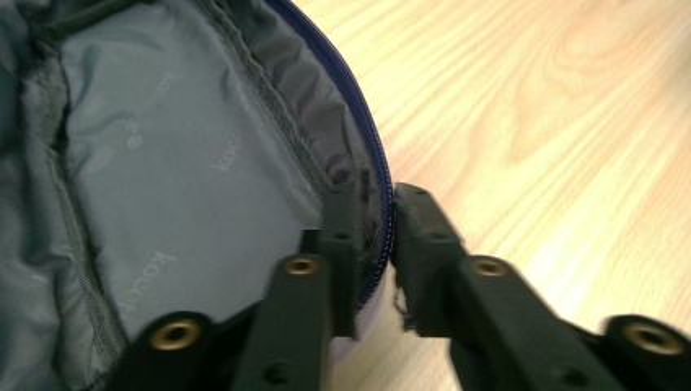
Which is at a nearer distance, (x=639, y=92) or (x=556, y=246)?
(x=556, y=246)

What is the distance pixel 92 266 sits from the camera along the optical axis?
0.122 meters

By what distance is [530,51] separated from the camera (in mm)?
205

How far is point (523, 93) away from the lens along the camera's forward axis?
18.8 centimetres

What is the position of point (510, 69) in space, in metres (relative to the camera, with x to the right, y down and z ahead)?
(0.092, -0.071, 0.197)

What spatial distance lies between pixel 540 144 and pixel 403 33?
0.329 feet

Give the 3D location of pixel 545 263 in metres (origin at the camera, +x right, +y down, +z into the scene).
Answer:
(0.082, 0.028, 0.144)

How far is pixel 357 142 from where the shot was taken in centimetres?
14.0

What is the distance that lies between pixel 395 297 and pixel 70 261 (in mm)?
115

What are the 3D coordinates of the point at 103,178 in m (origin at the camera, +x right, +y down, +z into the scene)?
(-0.104, -0.007, 0.150)

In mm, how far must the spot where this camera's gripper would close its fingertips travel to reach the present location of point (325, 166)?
48

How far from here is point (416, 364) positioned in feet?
0.409

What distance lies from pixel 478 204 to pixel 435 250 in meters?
0.090

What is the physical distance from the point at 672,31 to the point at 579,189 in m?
0.147

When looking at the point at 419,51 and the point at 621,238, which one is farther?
the point at 419,51

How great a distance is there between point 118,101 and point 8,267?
90 mm

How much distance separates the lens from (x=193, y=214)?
0.141 meters

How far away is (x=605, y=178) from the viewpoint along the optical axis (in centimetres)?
16.5

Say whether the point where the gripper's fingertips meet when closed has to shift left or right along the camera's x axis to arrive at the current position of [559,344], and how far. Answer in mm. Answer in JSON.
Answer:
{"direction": "right", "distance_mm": 21}

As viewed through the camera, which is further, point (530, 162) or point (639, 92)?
point (639, 92)

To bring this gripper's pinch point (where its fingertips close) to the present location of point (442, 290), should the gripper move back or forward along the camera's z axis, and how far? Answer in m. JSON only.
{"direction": "back", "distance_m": 0.037}

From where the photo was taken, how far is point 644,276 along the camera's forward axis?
142 millimetres

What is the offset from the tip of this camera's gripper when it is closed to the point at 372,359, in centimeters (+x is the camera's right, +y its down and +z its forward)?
(0.0, 5.1, 1.2)

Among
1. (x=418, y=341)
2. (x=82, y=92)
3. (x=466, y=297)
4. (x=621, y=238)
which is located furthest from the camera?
(x=82, y=92)

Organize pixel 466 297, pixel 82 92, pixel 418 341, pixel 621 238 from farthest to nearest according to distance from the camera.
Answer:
pixel 82 92, pixel 621 238, pixel 418 341, pixel 466 297

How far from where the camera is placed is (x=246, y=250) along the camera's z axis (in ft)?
0.429

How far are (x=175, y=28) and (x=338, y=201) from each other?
0.550ft
